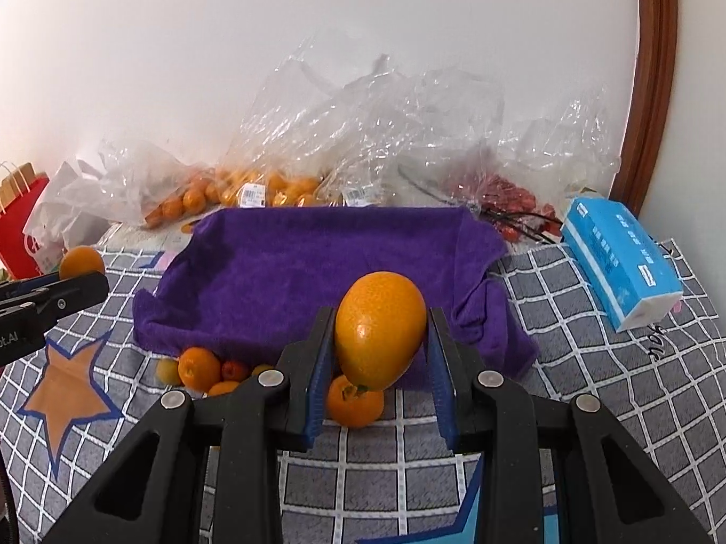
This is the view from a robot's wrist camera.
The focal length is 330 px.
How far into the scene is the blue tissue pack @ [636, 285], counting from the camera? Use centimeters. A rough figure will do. Close to 24cm.
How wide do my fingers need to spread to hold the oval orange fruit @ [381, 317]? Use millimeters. Looks like 29mm.
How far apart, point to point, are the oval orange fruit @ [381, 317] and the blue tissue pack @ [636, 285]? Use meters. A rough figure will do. About 0.27m apart.
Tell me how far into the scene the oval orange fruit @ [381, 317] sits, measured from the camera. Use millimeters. Approximately 101mm.
